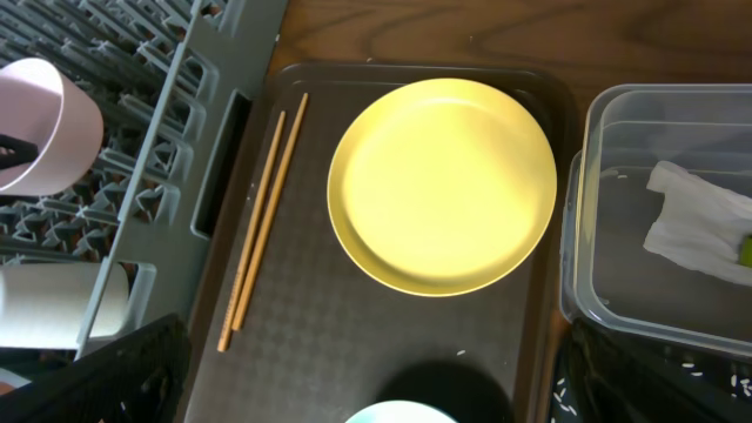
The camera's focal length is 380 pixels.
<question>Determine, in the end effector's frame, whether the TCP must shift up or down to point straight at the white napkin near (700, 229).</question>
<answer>down</answer>
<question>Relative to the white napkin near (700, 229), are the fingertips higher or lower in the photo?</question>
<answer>lower</answer>
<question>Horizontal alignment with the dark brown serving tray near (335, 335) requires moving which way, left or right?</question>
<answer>left</answer>
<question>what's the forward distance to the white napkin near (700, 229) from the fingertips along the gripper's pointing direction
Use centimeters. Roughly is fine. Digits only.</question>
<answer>15</answer>
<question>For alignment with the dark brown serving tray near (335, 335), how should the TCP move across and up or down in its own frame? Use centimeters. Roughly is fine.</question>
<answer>3 left and 16 down</answer>
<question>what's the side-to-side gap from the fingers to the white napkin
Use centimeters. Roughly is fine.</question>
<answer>22 right</answer>
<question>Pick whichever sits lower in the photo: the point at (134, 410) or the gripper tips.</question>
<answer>the point at (134, 410)</answer>
